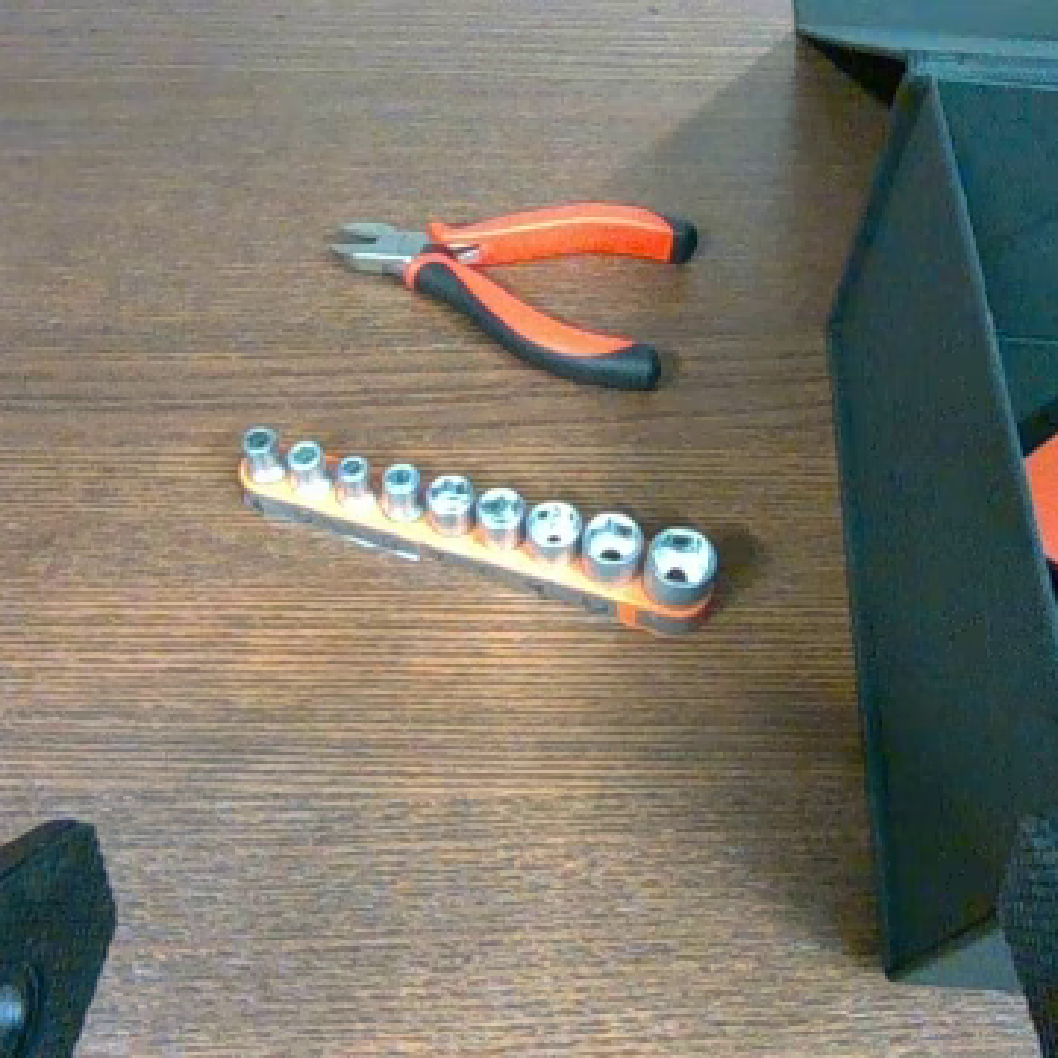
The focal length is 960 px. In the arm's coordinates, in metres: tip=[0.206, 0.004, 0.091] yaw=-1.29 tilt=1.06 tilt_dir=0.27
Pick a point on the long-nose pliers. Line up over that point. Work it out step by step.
Long-nose pliers: pixel (433, 260)
Where the gripper would land: (552, 1017)
Gap right in the image ≈ -0.037 m
Gap up in the image ≈ 0.201 m
Image right, in the arm's axes = (cos(yaw), sin(yaw)) = (cos(-1.29), sin(-1.29)) = (0.277, -0.961)
Image up, in the arm's axes = (-sin(yaw), cos(yaw)) = (0.961, 0.277)
Move = gap right * image right + gap up * image up = -0.037 * (0.277, -0.961) + 0.201 * (0.961, 0.277) = (0.183, 0.091) m
Goal = tip + move = (0.206, 0.004) + (0.183, 0.091) = (0.389, 0.095) m
Distance to move = sqrt(0.183^2 + 0.091^2) = 0.204 m
Lined up already (within 0.02 m)? 0.204 >= 0.02, so no
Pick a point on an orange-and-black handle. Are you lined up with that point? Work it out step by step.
Orange-and-black handle: pixel (598, 357)
Where the gripper would land: (552, 1017)
Gap right in the image ≈ 0.011 m
Gap up in the image ≈ 0.162 m
Image right, in the arm's axes = (cos(yaw), sin(yaw)) = (cos(-1.29), sin(-1.29)) = (0.277, -0.961)
Image up, in the arm's axes = (-sin(yaw), cos(yaw)) = (0.961, 0.277)
Move = gap right * image right + gap up * image up = 0.011 * (0.277, -0.961) + 0.162 * (0.961, 0.277) = (0.159, 0.034) m
Goal = tip + move = (0.206, 0.004) + (0.159, 0.034) = (0.365, 0.038) m
Distance to move = sqrt(0.159^2 + 0.034^2) = 0.163 m
Lined up (within 0.02 m)? 0.163 >= 0.02, so no
